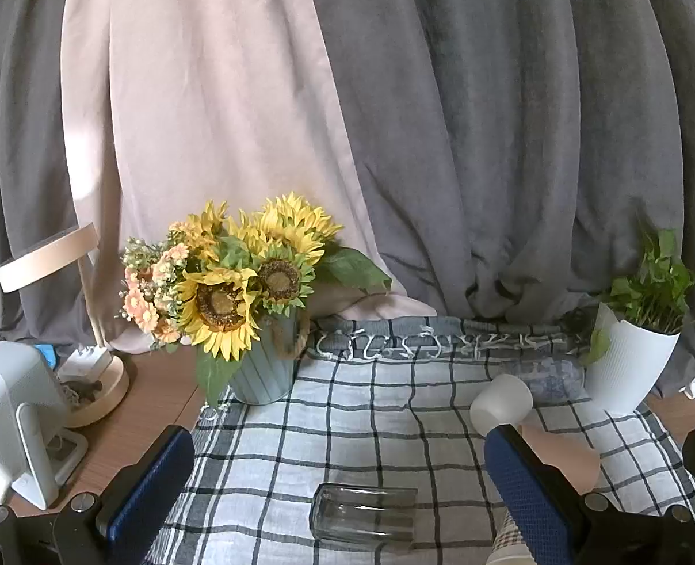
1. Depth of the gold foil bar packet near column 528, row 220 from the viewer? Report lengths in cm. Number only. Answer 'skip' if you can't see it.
skip
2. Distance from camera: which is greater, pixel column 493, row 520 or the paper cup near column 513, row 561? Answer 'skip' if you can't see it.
pixel column 493, row 520
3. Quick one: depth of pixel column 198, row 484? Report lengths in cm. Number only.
33.9
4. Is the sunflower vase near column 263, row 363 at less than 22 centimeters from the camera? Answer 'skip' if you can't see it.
no
